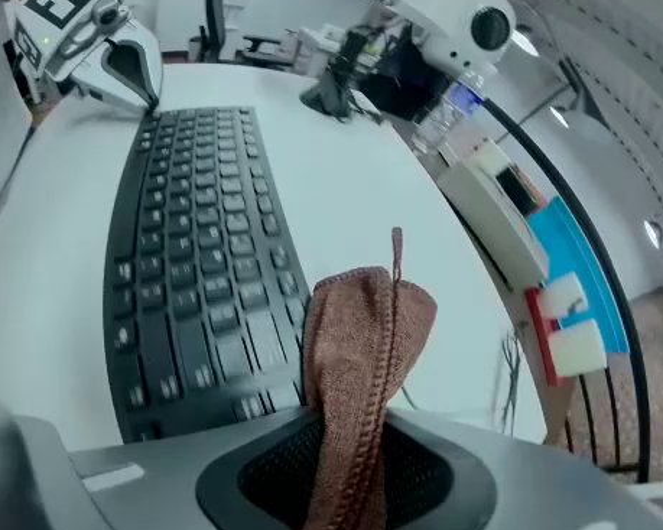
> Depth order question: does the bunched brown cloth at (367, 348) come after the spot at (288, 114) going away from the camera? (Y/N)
N
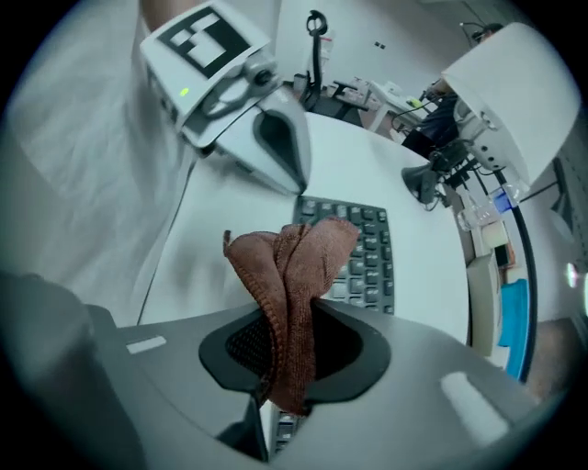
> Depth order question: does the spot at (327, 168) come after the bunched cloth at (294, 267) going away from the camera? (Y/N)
Y
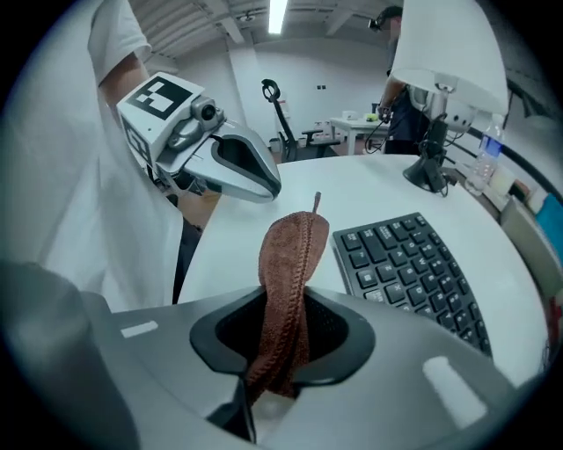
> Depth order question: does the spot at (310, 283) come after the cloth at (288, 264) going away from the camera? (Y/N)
Y
